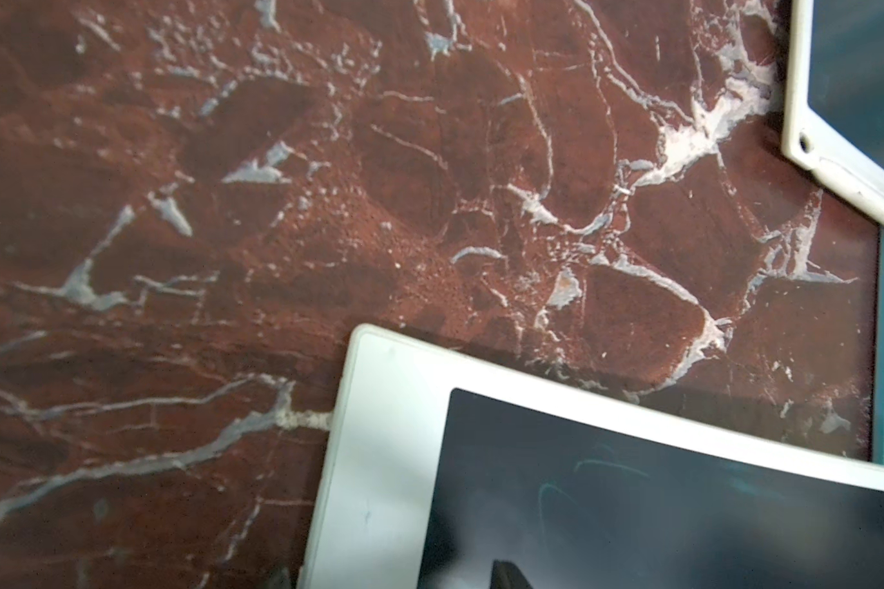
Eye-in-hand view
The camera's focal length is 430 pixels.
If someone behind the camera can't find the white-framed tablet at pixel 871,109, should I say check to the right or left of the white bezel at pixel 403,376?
Right
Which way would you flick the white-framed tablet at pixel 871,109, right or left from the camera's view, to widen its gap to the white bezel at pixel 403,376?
Right
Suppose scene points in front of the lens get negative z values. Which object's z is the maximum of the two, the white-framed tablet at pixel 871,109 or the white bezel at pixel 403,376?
The white bezel
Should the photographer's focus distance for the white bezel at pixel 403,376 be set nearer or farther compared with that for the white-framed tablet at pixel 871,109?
Nearer
